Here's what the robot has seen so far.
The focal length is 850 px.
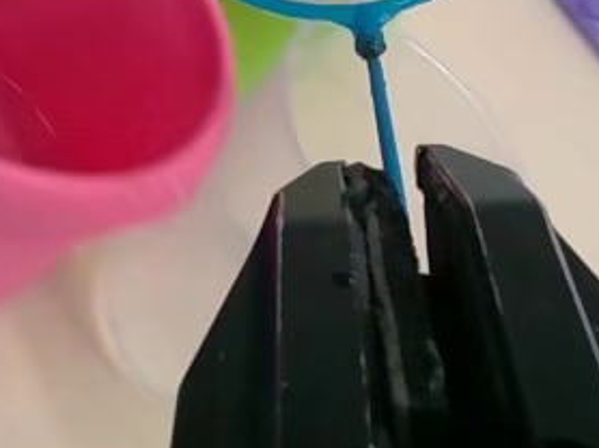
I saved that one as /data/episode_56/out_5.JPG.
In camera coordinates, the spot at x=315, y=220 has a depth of 75 millimetres.
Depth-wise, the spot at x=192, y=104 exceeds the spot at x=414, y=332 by 161 millimetres.
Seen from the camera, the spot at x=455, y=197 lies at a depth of 78 millimetres.
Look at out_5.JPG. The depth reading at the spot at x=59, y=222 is 193 millimetres.
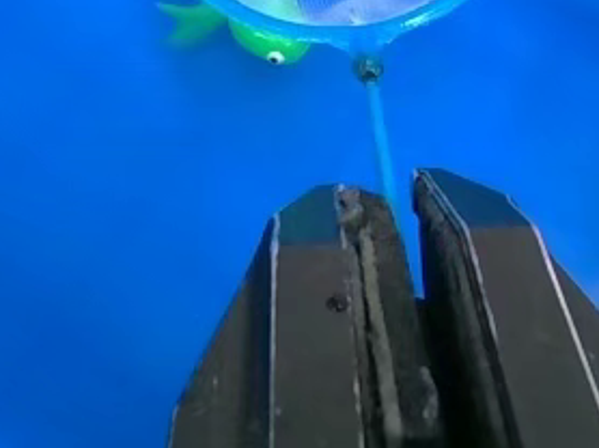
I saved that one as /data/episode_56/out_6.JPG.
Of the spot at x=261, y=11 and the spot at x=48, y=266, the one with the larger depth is the spot at x=48, y=266.
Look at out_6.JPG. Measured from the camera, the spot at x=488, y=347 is 65 millimetres away.
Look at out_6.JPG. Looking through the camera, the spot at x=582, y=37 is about 209 millimetres away.
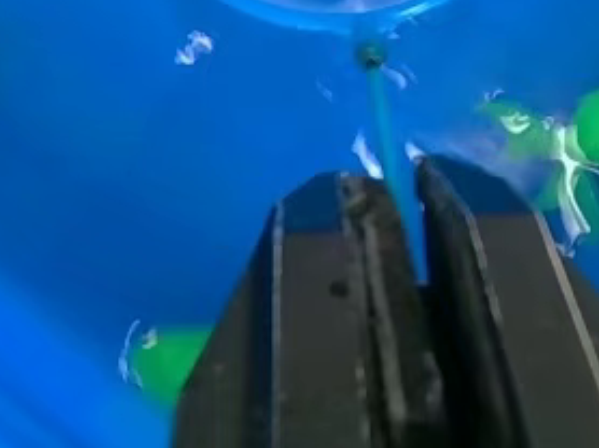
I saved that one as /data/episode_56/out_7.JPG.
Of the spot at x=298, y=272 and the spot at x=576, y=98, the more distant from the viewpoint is the spot at x=576, y=98.
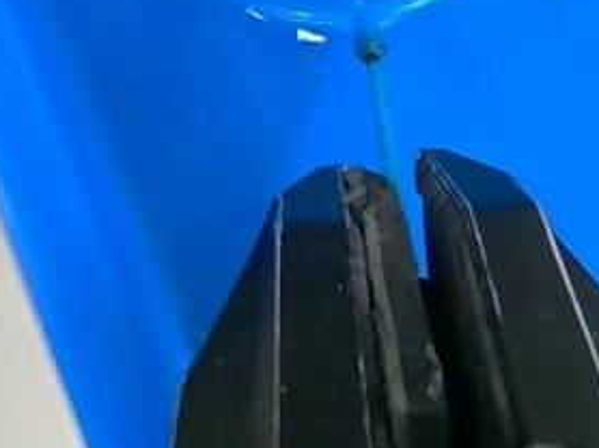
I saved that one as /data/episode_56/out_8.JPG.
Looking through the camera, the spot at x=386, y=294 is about 69 millimetres away.
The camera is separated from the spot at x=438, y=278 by 75 millimetres.
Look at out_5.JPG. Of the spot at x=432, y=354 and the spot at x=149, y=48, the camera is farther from the spot at x=149, y=48.
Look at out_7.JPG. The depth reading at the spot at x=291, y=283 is 69 millimetres.
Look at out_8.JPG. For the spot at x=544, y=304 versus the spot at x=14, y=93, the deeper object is the spot at x=14, y=93.
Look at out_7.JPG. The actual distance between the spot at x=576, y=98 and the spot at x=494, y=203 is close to 110 millimetres.
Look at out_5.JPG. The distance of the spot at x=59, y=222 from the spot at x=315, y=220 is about 130 millimetres.
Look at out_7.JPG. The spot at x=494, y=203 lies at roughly 76 millimetres from the camera.
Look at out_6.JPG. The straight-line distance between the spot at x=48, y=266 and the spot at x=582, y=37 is 143 millimetres.
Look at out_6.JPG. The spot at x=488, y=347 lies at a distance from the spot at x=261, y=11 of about 117 millimetres.
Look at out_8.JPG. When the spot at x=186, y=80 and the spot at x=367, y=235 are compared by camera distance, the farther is the spot at x=186, y=80.
